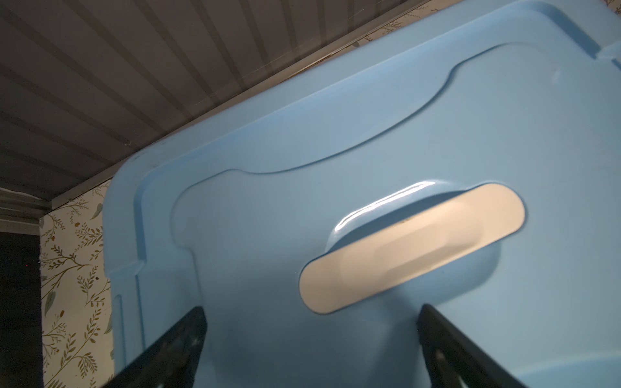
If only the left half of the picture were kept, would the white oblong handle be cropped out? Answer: yes
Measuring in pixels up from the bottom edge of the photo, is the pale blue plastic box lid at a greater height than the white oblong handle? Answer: yes
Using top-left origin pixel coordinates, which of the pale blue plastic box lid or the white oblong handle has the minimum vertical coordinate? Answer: the pale blue plastic box lid
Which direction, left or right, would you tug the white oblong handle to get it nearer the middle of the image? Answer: left
